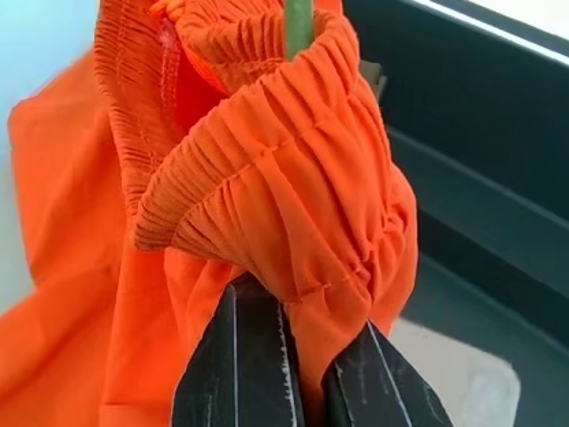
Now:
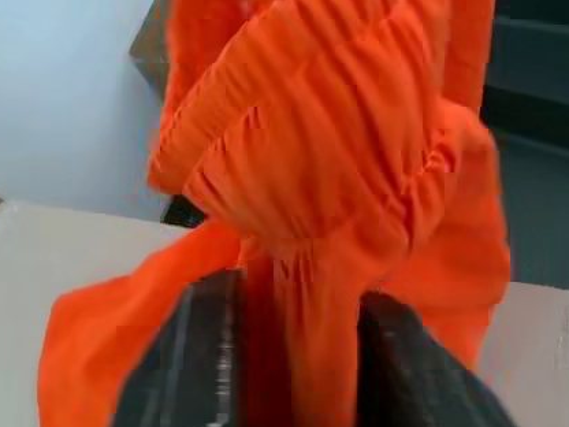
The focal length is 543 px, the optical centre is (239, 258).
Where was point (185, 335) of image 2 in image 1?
on the gripper
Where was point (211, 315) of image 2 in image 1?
on the gripper
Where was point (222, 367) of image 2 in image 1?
on the gripper
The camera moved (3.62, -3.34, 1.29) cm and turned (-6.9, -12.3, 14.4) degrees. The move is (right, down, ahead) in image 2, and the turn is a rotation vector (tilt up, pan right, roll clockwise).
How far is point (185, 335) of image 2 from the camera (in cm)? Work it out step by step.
Same point in image 1: it moves with the camera, so can't triangulate
Depth by eye ≈ 6.8 cm
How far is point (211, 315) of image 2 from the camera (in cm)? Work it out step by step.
Same point in image 1: it moves with the camera, so can't triangulate
Depth by eye ≈ 7.1 cm
